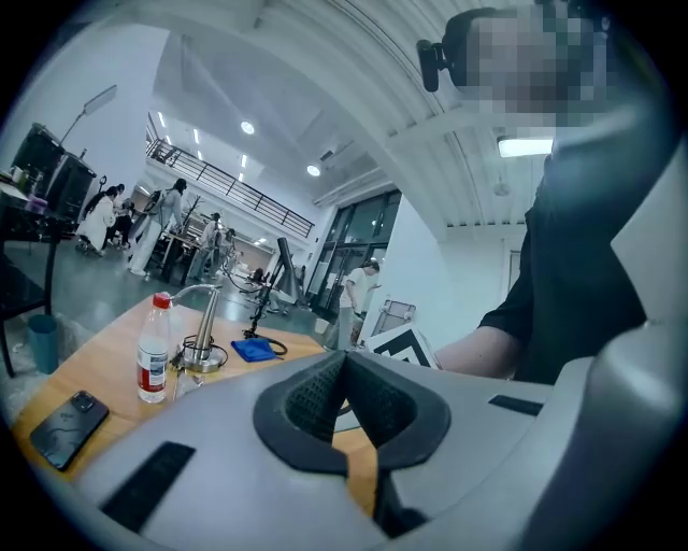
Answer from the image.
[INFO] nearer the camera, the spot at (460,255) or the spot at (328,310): spot at (460,255)
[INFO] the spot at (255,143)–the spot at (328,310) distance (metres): 5.5
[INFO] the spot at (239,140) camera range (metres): 3.4
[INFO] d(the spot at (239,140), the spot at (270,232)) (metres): 3.1
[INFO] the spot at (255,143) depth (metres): 3.6
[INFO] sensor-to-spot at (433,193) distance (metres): 2.0
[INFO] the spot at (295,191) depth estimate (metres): 5.3
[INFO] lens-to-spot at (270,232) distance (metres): 5.2
